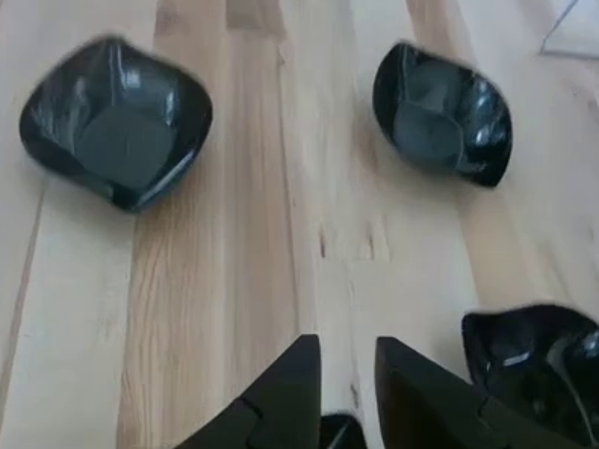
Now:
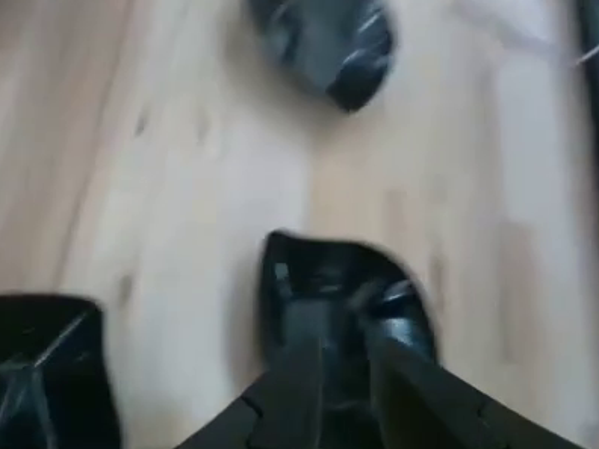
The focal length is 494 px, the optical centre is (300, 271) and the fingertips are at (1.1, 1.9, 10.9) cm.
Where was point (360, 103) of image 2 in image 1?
[498, 178]
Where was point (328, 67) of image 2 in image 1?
[460, 152]
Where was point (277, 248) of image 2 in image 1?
[470, 327]
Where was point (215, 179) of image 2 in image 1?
[394, 277]
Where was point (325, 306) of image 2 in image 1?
[530, 369]
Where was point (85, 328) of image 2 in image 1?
[351, 438]
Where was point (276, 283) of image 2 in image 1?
[481, 359]
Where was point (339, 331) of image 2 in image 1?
[542, 389]
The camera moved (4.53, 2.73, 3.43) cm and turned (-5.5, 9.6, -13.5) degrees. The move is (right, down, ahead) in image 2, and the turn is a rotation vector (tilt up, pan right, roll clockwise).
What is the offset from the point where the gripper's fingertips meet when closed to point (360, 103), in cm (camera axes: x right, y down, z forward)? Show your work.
In image 1: (498, 178)
Lens distortion: small
Corrected for the turn = (498, 178) rotated by (5.5, -9.6, 13.5) degrees = (431, 173)
Parallax in x = 431 - 360 = 71 px
Pixels from centre = 431 - 300 = 131 px
Depth = (focal length × move right - pixels from centre × move ahead) / parallax = (494 × 4.53 - 131 × 3.43) / 71 = (2237.82 - 449.33) / 71 = 1788.49 / 71 = 25.2 cm
Right of the camera = (x - centre x) × depth / focal length = (360 - 300) × 25.2 / 494 = 3.1 cm
Down from the camera = (y - centre y) × depth / focal length = (103 - 271) × 25.2 / 494 = -8.6 cm
From the fingertips = (right, down, depth) - fingertips = (3.1, -8.6, 25.2) - (1.1, 1.9, 10.9) = (2.0, -10.5, 14.3) cm
Between the fingers? no
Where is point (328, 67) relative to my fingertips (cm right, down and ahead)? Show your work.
In image 1: (460, 152)
Lens distortion: small
Corrected for the turn = (460, 152) rotated by (5.5, -9.6, 13.5) degrees = (404, 138)
Parallax in x = 404 - 328 = 76 px
Pixels from centre = 404 - 300 = 104 px
Depth = (focal length × move right - pixels from centre × move ahead) / parallax = (494 × 4.53 - 104 × 3.43) / 76 = (2237.82 - 356.72) / 76 = 1881.1 / 76 = 24.8 cm
Right of the camera = (x - centre x) × depth / focal length = (328 - 300) × 24.8 / 494 = 1.4 cm
Down from the camera = (y - centre y) × depth / focal length = (67 - 271) × 24.8 / 494 = -10.2 cm
From the fingertips = (right, down, depth) - fingertips = (1.4, -10.2, 24.8) - (1.1, 1.9, 10.9) = (0.3, -12.1, 13.9) cm
Between the fingers? no
